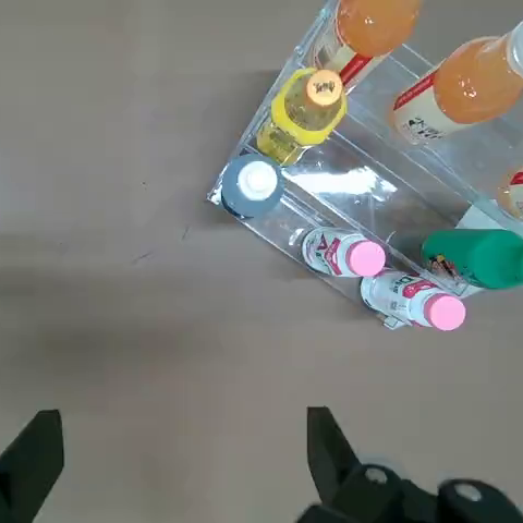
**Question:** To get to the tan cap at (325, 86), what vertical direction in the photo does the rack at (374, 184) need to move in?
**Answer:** up

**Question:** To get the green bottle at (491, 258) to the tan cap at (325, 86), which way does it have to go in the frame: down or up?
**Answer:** up

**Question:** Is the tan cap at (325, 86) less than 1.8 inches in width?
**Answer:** yes

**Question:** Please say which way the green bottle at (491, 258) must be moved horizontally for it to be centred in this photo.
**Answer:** left

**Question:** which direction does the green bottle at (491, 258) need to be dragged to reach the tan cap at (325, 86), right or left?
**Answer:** left

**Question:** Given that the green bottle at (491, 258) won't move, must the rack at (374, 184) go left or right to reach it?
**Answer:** right

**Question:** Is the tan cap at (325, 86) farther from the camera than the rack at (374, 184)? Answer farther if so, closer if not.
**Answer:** closer

